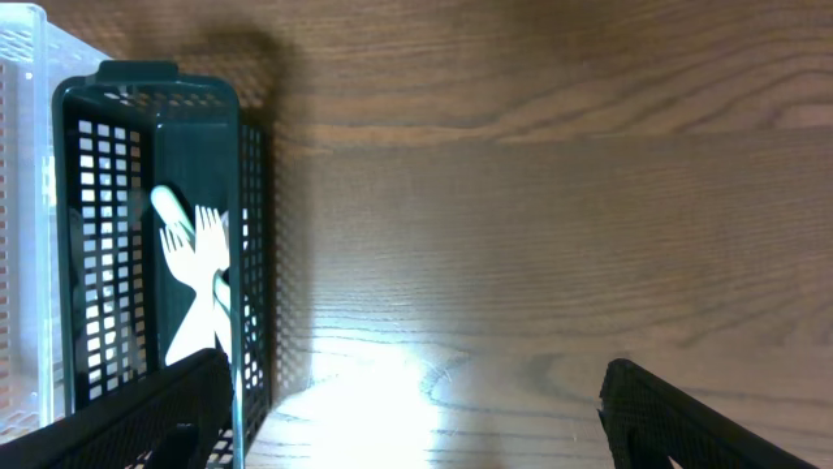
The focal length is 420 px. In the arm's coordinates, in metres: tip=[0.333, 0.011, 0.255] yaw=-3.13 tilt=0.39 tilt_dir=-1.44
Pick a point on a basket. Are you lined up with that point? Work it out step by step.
Basket: pixel (151, 128)
Where the gripper would land: (429, 262)
Gap right in the image ≈ -0.238 m
Gap up in the image ≈ 0.113 m
Image right, in the arm's axes = (cos(yaw), sin(yaw)) = (cos(-3.13), sin(-3.13)) = (-1.000, -0.012)
Image up, in the arm's axes = (-sin(yaw), cos(yaw)) = (0.012, -1.000)
Move = gap right * image right + gap up * image up = -0.238 * (-1.000, -0.012) + 0.113 * (0.012, -1.000) = (0.239, -0.110) m
Target = tip + move = (0.333, 0.011) + (0.239, -0.110) = (0.572, -0.099) m
Length of the move = sqrt(0.239^2 + (-0.110)^2) = 0.263 m
Lined up (within 0.02 m)? 0.263 >= 0.02, so no
